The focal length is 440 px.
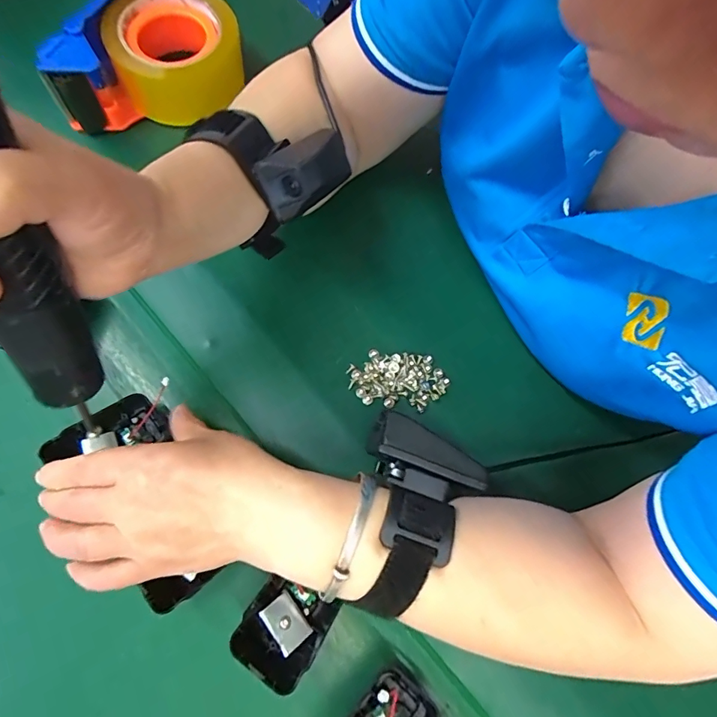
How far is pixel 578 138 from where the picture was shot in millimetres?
207

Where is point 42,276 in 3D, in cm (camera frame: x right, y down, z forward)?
(-12.3, -3.2, 16.3)

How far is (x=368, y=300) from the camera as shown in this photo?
34.7 cm

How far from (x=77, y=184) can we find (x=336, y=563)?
0.192 metres

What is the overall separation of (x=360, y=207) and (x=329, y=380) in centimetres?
14.4

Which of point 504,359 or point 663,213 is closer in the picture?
point 663,213

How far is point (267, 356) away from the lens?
1.076 ft

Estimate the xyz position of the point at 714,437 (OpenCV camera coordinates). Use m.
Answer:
(0.166, 0.036, 0.219)

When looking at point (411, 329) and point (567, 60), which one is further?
point (411, 329)

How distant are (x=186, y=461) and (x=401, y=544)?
11.4 cm

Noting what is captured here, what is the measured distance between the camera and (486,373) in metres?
0.335

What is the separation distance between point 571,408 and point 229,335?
0.259 meters

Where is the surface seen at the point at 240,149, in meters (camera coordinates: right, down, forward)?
(-0.066, -0.117, 0.239)

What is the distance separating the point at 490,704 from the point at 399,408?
185 mm

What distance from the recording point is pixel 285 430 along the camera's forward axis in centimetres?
31.3

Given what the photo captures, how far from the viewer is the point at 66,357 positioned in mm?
191

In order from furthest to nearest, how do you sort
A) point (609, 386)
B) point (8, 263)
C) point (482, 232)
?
point (482, 232) > point (609, 386) > point (8, 263)

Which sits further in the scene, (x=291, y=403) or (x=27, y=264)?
(x=291, y=403)

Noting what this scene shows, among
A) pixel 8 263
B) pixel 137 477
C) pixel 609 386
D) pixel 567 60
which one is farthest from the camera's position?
pixel 609 386

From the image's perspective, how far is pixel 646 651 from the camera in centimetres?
21.7

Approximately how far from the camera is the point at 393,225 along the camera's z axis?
1.188ft

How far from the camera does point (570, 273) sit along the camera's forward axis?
0.271m

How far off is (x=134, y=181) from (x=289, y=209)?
76 millimetres
